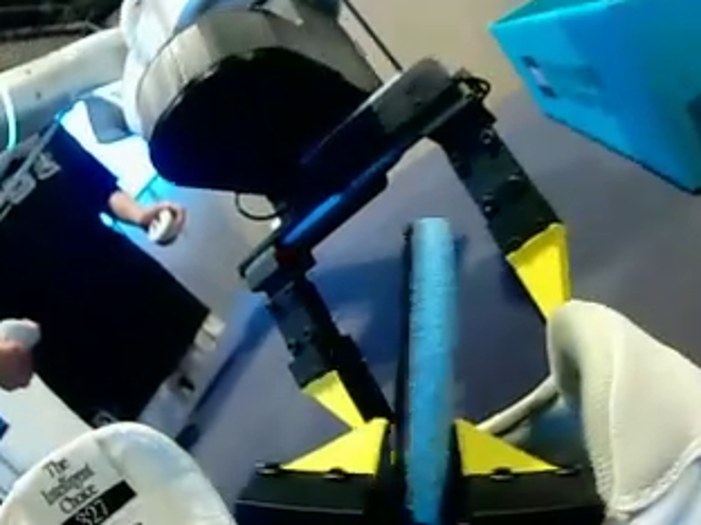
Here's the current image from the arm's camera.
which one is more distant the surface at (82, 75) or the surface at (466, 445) surface at (82, 75)
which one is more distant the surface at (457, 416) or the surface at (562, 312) surface at (457, 416)
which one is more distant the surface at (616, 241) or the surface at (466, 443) surface at (616, 241)
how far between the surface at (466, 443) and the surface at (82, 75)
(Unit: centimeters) 69.4
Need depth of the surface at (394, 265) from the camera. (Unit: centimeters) 52.9
